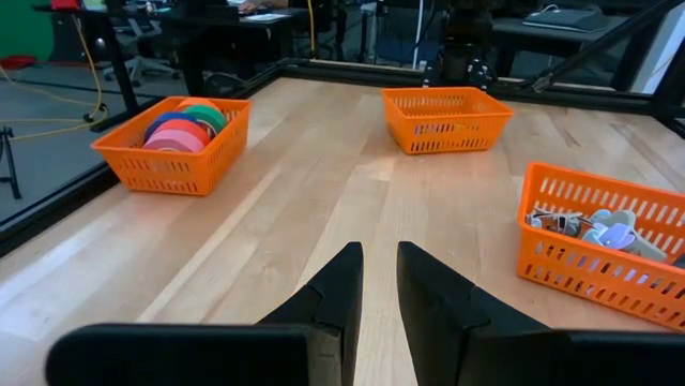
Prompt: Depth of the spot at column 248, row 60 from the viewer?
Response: approx. 2.300 m

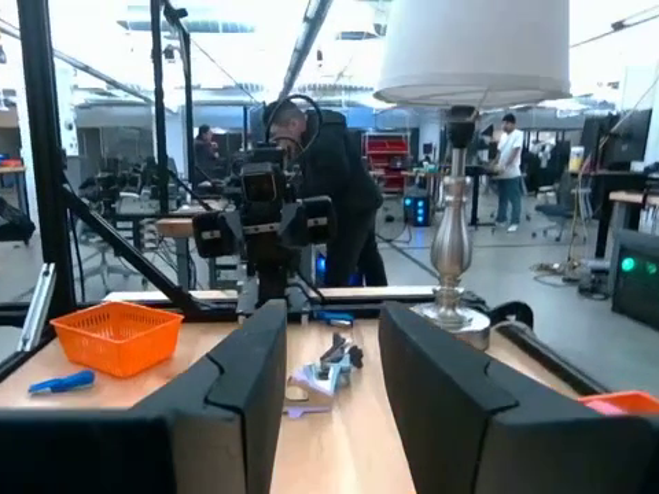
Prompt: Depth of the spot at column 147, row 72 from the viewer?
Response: approx. 4.454 m

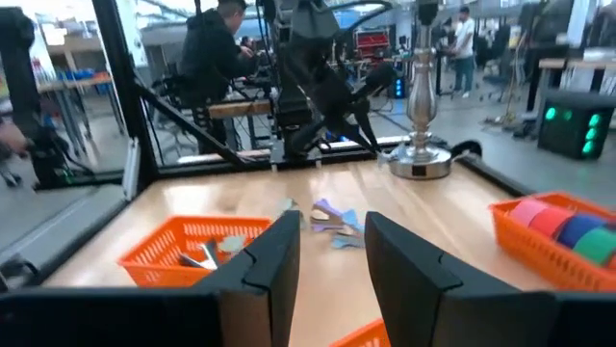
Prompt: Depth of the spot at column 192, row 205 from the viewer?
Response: approx. 0.609 m

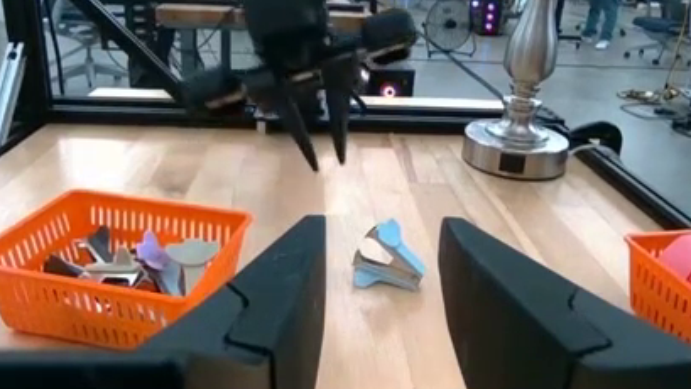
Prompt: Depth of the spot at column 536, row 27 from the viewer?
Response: approx. 0.621 m

